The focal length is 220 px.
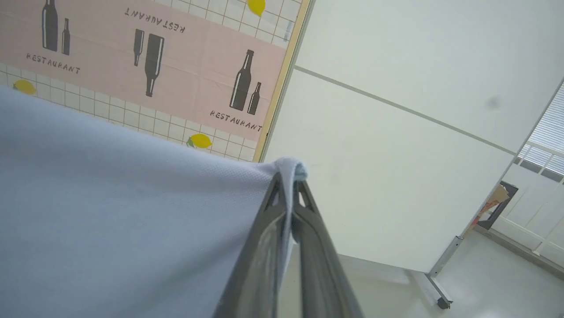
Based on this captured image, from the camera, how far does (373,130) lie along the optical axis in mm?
928

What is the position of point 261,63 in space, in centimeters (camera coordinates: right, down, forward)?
(-6.5, -29.3, 67.8)

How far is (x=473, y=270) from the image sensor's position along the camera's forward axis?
5.044ft

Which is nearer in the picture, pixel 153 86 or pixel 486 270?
pixel 153 86

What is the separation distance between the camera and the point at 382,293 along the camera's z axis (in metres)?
1.128

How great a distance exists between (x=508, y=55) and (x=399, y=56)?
474mm

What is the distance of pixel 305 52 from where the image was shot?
0.801 m

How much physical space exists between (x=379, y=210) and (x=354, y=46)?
75.5 centimetres

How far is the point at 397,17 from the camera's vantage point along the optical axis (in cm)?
77.5

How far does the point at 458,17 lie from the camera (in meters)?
0.785

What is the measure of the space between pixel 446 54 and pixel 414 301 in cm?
121.0

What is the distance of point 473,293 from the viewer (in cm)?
130.0

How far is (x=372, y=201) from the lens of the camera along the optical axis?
1.054m

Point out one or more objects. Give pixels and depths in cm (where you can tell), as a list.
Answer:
- white partition (396, 154): 97.2 cm
- garment (109, 198)

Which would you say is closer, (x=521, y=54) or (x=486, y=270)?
(x=521, y=54)

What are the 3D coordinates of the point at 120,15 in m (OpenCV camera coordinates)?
(-0.469, -0.413, 0.609)

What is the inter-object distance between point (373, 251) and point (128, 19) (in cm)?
142.1

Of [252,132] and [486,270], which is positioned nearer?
[252,132]
